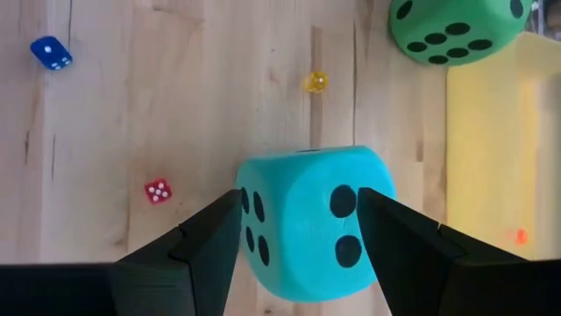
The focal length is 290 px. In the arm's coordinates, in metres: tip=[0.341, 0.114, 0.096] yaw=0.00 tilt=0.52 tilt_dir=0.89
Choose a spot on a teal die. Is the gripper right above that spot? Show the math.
Teal die: pixel (299, 185)
Where the gripper would land: (273, 197)
Gap right in the image ~ 0.013 m
Gap up in the image ~ 0.005 m
Image right, in the arm's axes = (cos(yaw), sin(yaw)) = (cos(0.00), sin(0.00)) = (1.000, 0.000)
Image up, in the arm's axes = (-sin(yaw), cos(yaw)) = (0.000, 1.000)
Move = gap right * image right + gap up * image up = 0.013 * (1.000, 0.000) + 0.005 * (0.000, 1.000) = (0.013, 0.005) m
New position = tip + move = (0.341, 0.114) + (0.013, 0.005) = (0.354, 0.119) m
Distance to move = sqrt(0.013**2 + 0.005**2) = 0.014 m
Lined up (within 0.02 m)? 0.014 < 0.02, so yes
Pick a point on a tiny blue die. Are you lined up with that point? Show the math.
Tiny blue die: pixel (49, 51)
Where the gripper would land: (273, 197)
Gap right in the image ~ -0.114 m
Gap up in the image ~ 0.078 m
Image right, in the arm's axes = (cos(yaw), sin(yaw)) = (cos(0.00), sin(0.00)) = (1.000, 0.000)
Image up, in the arm's axes = (-sin(yaw), cos(yaw)) = (0.000, 1.000)
Move = gap right * image right + gap up * image up = -0.114 * (1.000, 0.000) + 0.078 * (0.000, 1.000) = (-0.114, 0.078) m
New position = tip + move = (0.341, 0.114) + (-0.114, 0.078) = (0.227, 0.192) m
Distance to move = sqrt((-0.114)**2 + 0.078**2) = 0.138 m
Lined up (within 0.02 m)? 0.138 >= 0.02, so no
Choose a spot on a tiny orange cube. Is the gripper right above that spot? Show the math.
Tiny orange cube: pixel (316, 82)
Where the gripper would land: (273, 197)
Gap right in the image ~ 0.058 m
Gap up in the image ~ 0.084 m
Image right, in the arm's axes = (cos(yaw), sin(yaw)) = (cos(0.00), sin(0.00)) = (1.000, 0.000)
Image up, in the arm's axes = (-sin(yaw), cos(yaw)) = (0.000, 1.000)
Move = gap right * image right + gap up * image up = 0.058 * (1.000, 0.000) + 0.084 * (0.000, 1.000) = (0.058, 0.084) m
New position = tip + move = (0.341, 0.114) + (0.058, 0.084) = (0.399, 0.198) m
Distance to move = sqrt(0.058**2 + 0.084**2) = 0.102 m
Lined up (within 0.02 m)? 0.102 >= 0.02, so no
